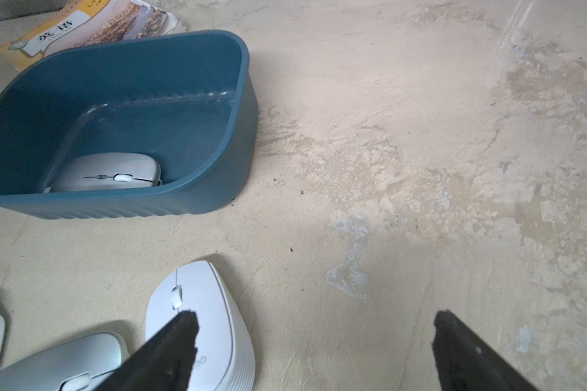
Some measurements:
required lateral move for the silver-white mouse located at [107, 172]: left
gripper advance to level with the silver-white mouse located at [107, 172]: 15.1 cm
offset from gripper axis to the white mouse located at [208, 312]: 7.1 cm to the left; 6.2 cm down
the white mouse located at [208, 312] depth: 17.3 cm
